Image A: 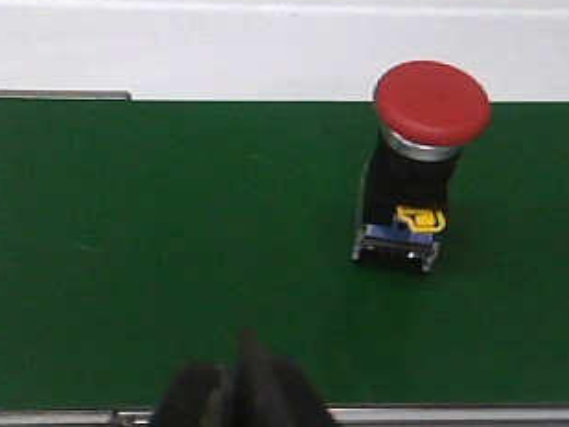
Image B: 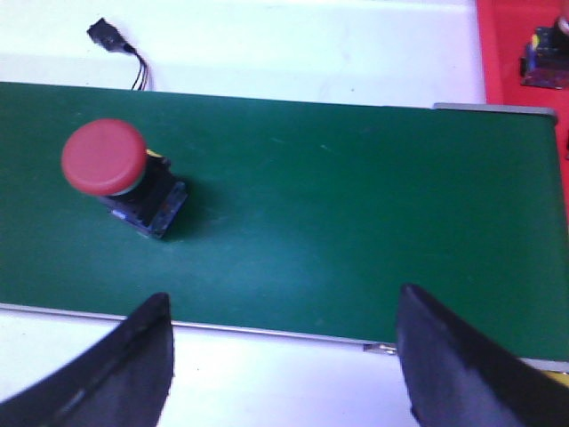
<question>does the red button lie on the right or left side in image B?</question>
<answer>left</answer>
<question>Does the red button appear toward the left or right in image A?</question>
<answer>right</answer>
